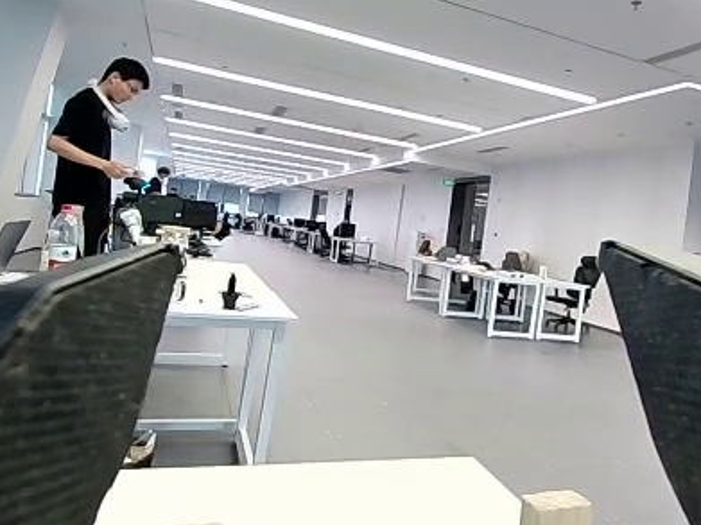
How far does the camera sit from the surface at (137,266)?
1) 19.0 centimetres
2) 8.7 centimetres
2) 8.7 centimetres
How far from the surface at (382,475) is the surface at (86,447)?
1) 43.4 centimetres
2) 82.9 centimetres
2) 82.9 centimetres
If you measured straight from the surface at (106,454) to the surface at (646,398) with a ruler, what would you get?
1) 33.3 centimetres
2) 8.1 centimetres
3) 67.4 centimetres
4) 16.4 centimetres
2) 8.1 centimetres
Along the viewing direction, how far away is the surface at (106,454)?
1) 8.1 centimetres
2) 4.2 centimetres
1) 8.1 centimetres
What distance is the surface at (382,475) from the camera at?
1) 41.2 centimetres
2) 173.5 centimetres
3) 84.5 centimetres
3) 84.5 centimetres
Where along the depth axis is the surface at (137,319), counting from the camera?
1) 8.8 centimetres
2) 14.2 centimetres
1) 8.8 centimetres
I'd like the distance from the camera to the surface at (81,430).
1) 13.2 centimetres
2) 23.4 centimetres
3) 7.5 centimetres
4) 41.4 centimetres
3) 7.5 centimetres
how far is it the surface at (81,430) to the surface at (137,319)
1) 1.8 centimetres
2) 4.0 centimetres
1) 1.8 centimetres
